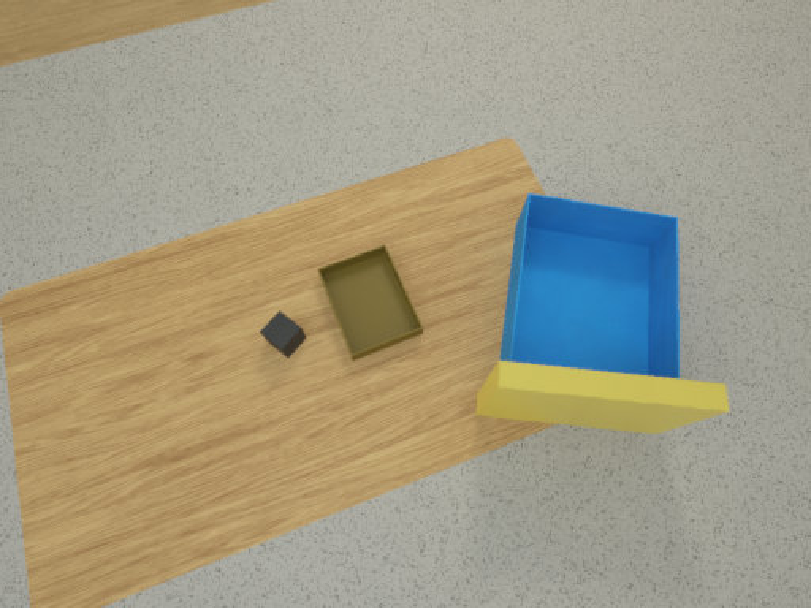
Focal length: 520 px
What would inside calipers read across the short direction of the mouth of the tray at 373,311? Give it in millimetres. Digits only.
86
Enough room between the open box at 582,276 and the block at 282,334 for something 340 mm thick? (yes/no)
no
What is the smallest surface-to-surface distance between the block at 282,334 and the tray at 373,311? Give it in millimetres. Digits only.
41
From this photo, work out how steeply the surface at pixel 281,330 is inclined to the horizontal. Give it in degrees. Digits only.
0
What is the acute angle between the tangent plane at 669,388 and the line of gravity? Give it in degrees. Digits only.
90
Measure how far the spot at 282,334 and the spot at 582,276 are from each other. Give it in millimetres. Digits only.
375
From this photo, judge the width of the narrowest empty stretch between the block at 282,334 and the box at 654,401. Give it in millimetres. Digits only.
212
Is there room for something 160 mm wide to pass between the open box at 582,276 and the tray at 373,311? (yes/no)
no
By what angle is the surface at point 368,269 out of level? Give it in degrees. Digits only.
1
